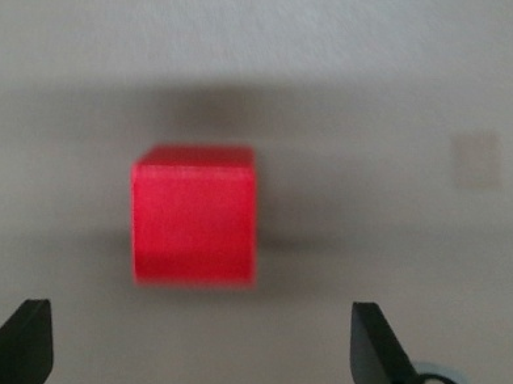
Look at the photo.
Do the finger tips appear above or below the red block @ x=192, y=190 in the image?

Below

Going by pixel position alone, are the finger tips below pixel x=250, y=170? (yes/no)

Yes

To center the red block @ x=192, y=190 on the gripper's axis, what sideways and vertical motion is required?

Left: 0.5 centimeters, up: 3.5 centimeters

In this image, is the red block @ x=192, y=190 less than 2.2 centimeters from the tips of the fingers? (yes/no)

No

